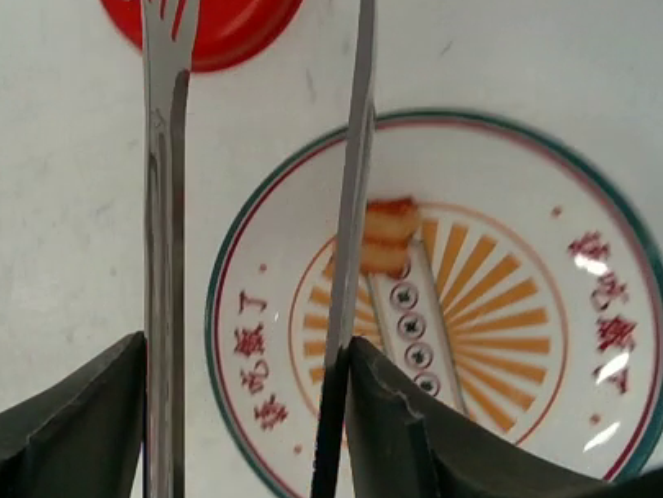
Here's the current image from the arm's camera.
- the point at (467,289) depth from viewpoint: 29.3 centimeters
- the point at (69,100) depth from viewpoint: 33.7 centimeters
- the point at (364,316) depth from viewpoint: 30.3 centimeters
